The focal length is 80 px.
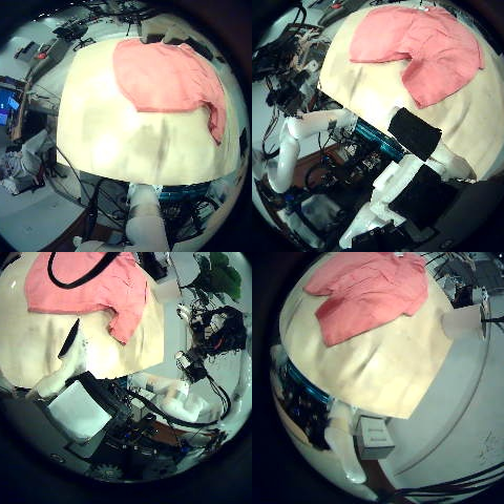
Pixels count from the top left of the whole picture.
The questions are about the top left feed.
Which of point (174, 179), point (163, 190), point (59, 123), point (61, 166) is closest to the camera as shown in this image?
point (174, 179)

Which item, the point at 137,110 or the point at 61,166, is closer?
the point at 137,110

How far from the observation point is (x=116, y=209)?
0.356 m

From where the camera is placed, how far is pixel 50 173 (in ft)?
2.779

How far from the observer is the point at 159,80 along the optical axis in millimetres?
272

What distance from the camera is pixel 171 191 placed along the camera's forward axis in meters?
0.246

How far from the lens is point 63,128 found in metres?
0.286

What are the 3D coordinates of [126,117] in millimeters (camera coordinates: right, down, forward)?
(2, -26, 263)

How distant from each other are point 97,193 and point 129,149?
0.617 feet

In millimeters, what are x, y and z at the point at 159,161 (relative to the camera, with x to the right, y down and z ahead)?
(114, 108, 233)

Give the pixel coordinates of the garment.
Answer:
[171,74]

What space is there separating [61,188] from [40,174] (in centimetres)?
90.9

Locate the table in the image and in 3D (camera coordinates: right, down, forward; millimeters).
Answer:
(129, 137), at (12, 35, 253)

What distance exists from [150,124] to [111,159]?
17.4 centimetres

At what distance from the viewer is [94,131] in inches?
10.52

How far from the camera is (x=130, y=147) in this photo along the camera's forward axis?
0.248 meters

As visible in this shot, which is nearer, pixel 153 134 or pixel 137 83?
pixel 153 134

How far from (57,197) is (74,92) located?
6.594 feet

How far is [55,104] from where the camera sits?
4.042 feet
